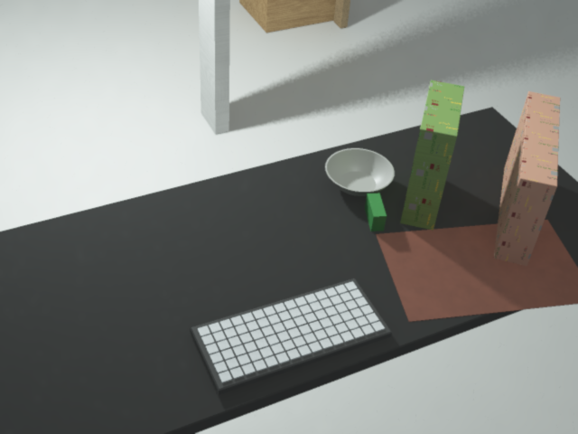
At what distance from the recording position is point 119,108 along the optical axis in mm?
2889

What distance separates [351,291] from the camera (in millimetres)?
1314

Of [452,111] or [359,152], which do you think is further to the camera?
[359,152]

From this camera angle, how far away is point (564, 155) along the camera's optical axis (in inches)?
111.41

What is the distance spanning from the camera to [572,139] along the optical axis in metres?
2.909

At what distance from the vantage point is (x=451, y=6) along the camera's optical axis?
144.07 inches

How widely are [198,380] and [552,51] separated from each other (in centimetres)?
275.1

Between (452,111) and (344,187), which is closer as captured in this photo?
(452,111)

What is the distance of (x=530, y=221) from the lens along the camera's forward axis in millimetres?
1340

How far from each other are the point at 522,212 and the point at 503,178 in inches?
10.54

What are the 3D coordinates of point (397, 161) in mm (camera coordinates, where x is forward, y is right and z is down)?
(1618, 228, -116)

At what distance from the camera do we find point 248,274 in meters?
1.353

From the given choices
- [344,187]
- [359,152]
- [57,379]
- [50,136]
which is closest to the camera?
[57,379]

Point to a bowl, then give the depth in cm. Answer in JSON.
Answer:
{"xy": [359, 171], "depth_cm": 157.8}

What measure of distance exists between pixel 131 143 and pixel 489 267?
1659 mm

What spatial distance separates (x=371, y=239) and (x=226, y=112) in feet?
4.696

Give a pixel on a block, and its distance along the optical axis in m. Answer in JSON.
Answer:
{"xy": [375, 212], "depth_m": 1.437}

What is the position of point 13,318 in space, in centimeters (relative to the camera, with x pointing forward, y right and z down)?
(125.0, -44.6, 16.4)

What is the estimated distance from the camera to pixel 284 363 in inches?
47.19
